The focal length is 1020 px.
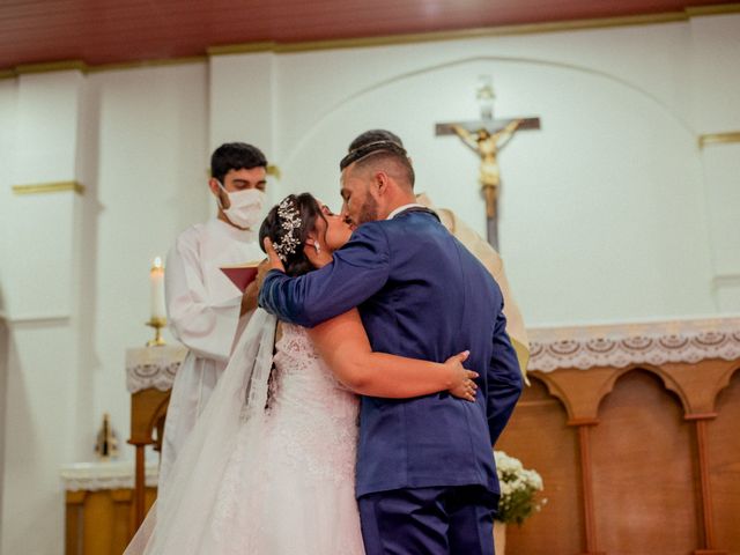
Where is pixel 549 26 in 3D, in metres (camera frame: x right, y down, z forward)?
(1.56, -2.18, 8.81)

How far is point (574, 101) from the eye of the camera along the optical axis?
8789 millimetres

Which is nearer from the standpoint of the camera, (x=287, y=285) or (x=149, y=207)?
(x=287, y=285)

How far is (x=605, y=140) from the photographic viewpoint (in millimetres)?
8688

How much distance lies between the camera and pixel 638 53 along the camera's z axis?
8.73 m

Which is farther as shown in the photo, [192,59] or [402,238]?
[192,59]

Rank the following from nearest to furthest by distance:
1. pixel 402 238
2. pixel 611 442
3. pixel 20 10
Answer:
pixel 402 238 < pixel 611 442 < pixel 20 10

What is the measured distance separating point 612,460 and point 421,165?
423 cm

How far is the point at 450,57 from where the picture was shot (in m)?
8.95

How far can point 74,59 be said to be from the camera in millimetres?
9258

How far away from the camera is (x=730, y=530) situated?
16.5 feet

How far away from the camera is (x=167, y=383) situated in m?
5.23

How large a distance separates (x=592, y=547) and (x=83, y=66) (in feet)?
21.6

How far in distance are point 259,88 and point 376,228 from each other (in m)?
6.28

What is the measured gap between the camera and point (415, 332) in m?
2.92

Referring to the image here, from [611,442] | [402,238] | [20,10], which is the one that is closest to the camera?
[402,238]

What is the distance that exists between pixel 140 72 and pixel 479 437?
733 cm

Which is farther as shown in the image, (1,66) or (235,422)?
(1,66)

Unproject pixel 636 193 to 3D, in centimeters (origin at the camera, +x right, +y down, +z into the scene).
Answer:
(224, -70, 855)

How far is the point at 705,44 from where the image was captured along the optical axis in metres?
8.52

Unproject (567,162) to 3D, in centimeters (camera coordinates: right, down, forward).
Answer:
(168, -98, 869)

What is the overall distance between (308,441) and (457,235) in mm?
1550

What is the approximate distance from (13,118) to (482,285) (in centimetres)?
738
